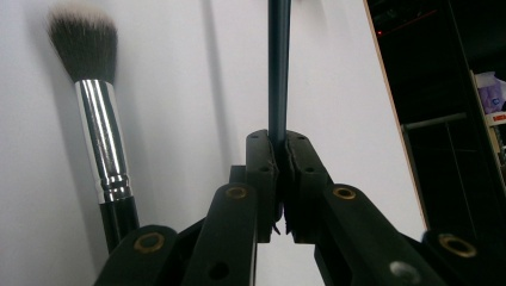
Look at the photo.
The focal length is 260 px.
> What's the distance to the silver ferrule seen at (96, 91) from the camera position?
It's roughly 3.8 inches from the lens.
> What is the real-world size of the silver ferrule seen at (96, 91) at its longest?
About 1.8 inches.
